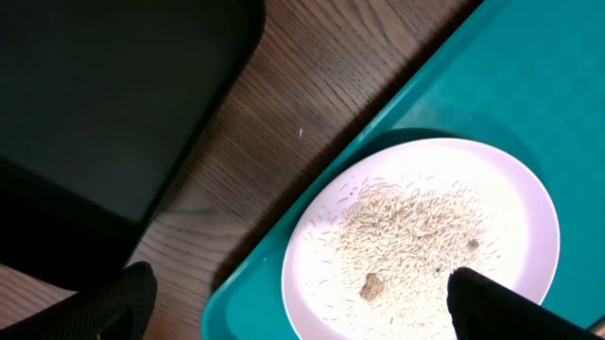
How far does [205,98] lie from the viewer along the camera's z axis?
179 millimetres

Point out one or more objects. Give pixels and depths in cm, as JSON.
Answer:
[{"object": "plate", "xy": [426, 235], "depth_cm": 20.5}]

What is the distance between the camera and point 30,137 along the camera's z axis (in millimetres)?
177

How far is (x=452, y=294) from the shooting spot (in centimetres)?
9.4

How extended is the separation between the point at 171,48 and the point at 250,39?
0.144 ft

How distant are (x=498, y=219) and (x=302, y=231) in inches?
5.23

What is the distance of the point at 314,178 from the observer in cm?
20.1

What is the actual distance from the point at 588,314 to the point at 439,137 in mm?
214

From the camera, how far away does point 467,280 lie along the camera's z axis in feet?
0.282

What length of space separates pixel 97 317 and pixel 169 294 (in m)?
0.167

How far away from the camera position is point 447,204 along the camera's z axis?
19.9 centimetres

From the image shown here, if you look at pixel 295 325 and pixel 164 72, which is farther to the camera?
pixel 295 325

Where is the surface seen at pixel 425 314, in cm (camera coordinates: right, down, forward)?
(8.8, 10.5, 22.3)

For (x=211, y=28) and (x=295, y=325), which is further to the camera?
(x=295, y=325)

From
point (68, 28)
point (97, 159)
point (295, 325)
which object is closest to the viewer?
point (68, 28)

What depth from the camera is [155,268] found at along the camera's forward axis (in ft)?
0.695

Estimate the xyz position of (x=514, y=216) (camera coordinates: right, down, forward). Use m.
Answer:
(0.141, 0.031, 0.204)

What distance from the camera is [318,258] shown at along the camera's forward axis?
0.659 feet
